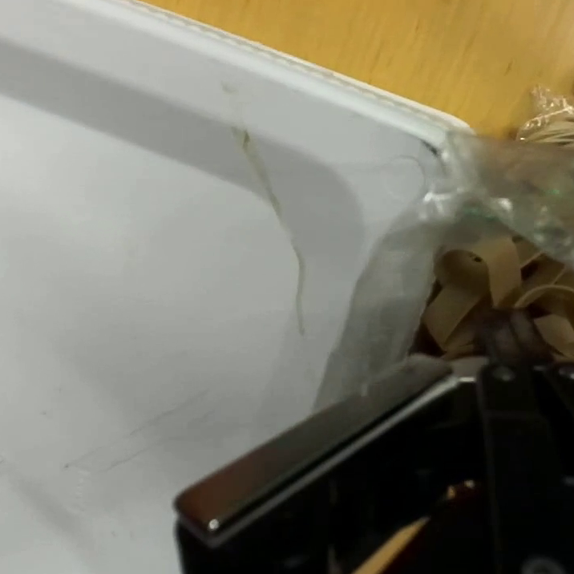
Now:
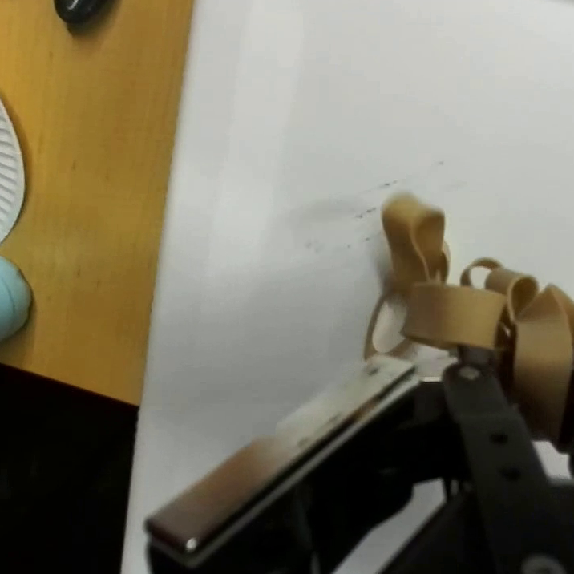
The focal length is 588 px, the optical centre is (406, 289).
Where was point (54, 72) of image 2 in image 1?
out of view
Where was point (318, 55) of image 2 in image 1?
out of view
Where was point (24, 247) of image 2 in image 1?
out of view
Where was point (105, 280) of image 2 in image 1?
out of view
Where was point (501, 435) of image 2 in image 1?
on the gripper
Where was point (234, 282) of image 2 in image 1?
out of view
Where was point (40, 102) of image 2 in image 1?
out of view
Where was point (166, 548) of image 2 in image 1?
on the gripper
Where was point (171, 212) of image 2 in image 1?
out of view
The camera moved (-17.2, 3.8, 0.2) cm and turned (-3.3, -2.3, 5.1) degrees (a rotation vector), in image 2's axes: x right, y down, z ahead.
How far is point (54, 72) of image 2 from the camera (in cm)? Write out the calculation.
Match in image 1: out of view, so can't triangulate
Estimated depth ≈ 39.7 cm
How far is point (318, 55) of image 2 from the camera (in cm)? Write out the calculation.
Match in image 1: out of view, so can't triangulate
Estimated depth ≈ 21.9 cm
